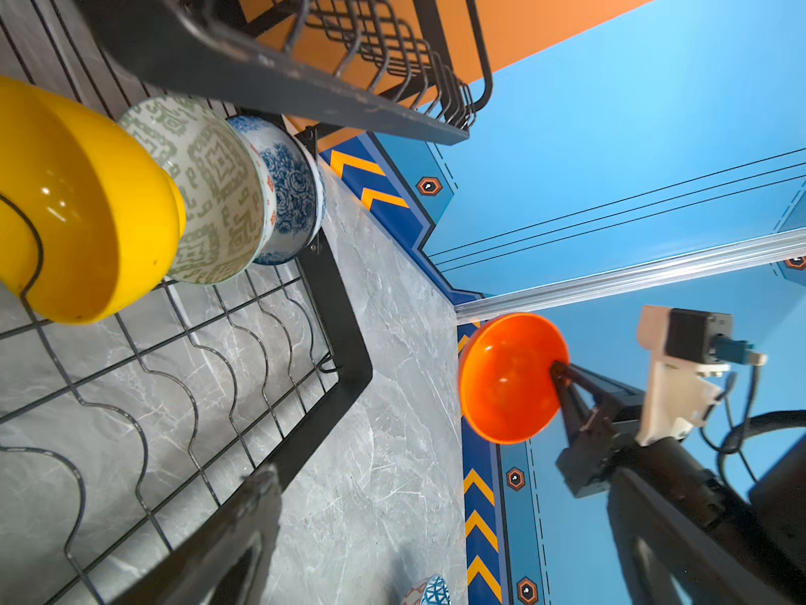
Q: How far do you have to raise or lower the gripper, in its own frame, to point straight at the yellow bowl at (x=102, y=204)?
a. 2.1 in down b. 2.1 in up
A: b. 2.1 in up
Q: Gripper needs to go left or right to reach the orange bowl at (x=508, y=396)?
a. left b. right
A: b. right
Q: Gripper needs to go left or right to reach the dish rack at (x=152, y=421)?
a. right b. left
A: b. left
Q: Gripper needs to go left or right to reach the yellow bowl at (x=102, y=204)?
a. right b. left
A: b. left
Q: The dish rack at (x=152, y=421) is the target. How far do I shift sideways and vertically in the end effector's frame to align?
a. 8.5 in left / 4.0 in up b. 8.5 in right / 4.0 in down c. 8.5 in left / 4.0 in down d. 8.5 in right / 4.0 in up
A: c. 8.5 in left / 4.0 in down
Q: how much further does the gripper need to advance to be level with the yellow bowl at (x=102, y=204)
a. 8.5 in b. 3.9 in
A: b. 3.9 in
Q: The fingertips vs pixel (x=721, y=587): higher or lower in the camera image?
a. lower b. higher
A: b. higher
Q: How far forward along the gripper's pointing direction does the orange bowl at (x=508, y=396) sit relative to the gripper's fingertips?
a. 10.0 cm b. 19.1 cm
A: b. 19.1 cm
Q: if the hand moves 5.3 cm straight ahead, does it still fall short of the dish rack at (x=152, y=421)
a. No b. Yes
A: b. Yes
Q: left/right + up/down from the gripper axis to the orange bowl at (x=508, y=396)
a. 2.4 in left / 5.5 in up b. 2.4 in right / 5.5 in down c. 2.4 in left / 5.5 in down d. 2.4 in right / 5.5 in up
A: b. 2.4 in right / 5.5 in down
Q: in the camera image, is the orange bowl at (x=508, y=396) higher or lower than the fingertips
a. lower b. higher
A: b. higher
